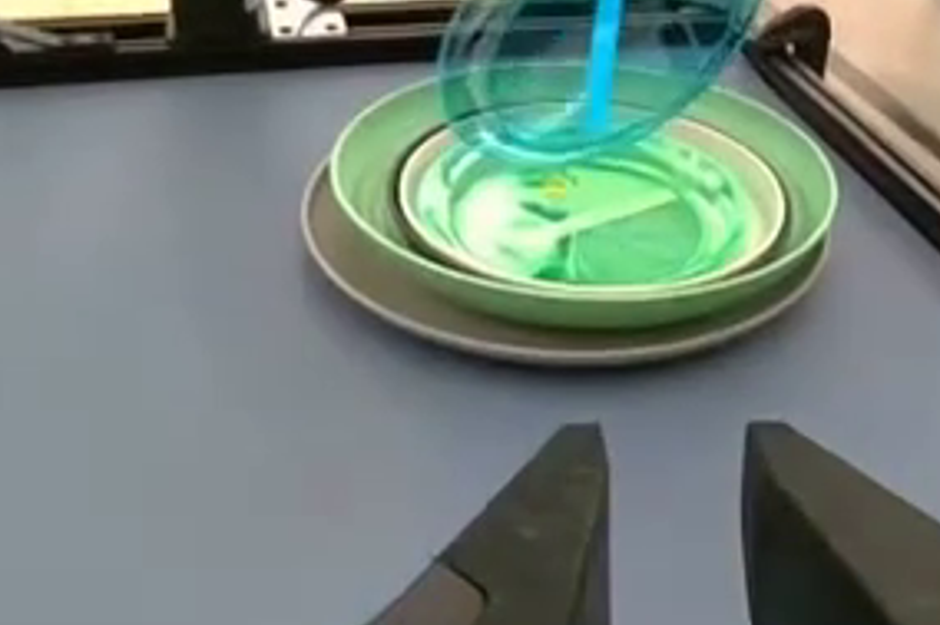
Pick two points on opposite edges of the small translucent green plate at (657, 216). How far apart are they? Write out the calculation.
Physical size: about 18.4 cm
Edge pixels: (402, 213), (783, 202)
Apparent size = sqrt((783 - 402)^2 + (213 - 202)^2) = 381 px
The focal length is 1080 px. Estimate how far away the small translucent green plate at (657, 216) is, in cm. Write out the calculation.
Depth = focal length * physical size / apparent size = 1080 * 18.4 / 381 = 52.2 cm
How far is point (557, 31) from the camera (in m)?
0.552
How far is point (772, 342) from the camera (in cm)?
48.4
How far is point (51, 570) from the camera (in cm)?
35.9
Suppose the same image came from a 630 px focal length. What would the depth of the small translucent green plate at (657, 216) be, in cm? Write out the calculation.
Depth = focal length * physical size / apparent size = 630 * 18.4 / 381 = 30.4 cm
